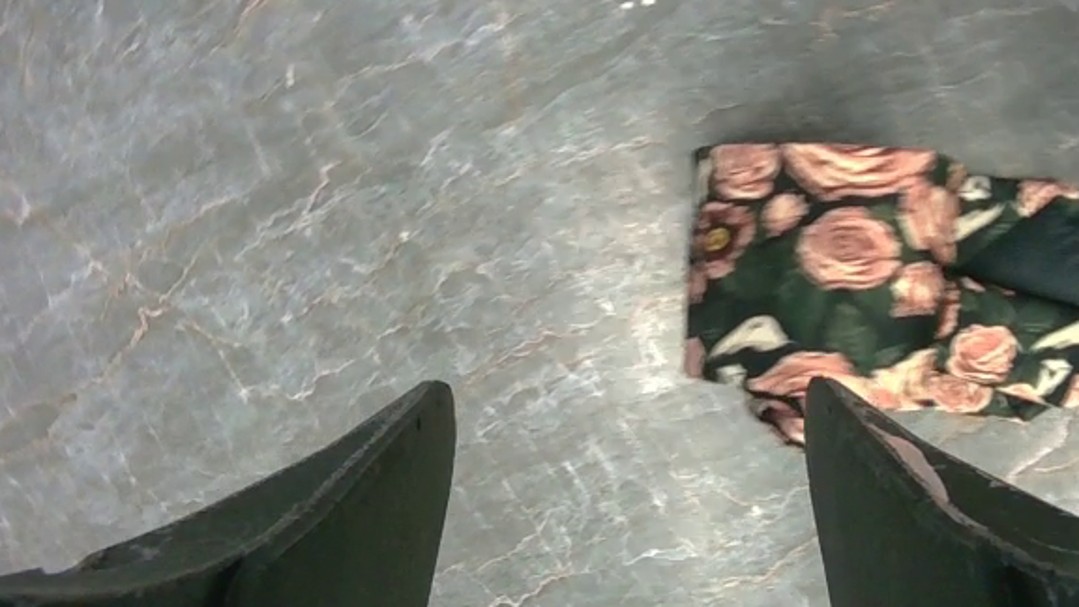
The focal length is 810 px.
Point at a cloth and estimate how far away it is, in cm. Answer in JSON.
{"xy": [913, 278], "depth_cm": 20.3}
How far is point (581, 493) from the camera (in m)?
0.305
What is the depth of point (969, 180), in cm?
25.2
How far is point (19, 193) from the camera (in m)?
0.331
